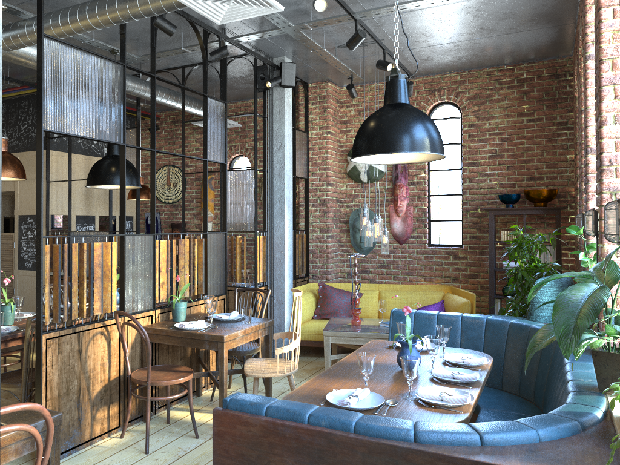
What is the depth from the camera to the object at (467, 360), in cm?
321.4
